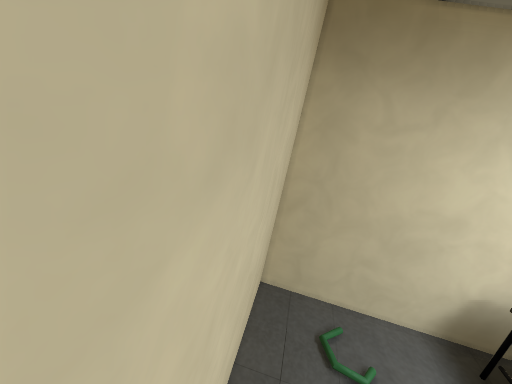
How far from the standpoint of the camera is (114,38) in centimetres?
14.4

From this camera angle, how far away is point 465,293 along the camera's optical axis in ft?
8.446

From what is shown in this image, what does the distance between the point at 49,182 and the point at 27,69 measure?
54 millimetres

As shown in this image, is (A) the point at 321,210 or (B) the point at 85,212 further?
(A) the point at 321,210

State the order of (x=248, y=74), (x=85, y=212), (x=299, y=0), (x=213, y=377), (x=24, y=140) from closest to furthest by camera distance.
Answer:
1. (x=24, y=140)
2. (x=85, y=212)
3. (x=248, y=74)
4. (x=299, y=0)
5. (x=213, y=377)

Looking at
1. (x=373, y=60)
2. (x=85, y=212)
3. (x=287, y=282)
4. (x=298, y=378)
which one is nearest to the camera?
(x=85, y=212)

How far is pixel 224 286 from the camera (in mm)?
708

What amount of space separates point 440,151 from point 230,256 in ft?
7.995

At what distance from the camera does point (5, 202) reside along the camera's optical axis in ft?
0.363

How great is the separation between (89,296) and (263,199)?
0.955m

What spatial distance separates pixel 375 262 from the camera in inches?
106.00

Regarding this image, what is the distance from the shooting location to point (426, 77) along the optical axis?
2126mm

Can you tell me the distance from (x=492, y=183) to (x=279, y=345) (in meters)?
2.463

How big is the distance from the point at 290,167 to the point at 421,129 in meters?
1.243

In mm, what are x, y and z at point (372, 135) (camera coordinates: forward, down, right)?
(2346, -541, 1115)

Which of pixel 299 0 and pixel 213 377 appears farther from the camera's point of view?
pixel 213 377

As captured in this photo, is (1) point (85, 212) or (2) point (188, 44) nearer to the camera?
(1) point (85, 212)

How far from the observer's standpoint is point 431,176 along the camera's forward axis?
2.334 meters

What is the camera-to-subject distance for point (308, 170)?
101.18 inches

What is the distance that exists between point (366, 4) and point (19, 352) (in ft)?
9.107

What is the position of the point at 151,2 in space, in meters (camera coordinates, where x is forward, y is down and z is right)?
(0.165, -0.127, -0.070)

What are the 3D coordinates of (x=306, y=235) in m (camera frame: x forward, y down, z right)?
(2.779, 0.493, 0.573)

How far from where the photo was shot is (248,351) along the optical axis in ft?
7.142
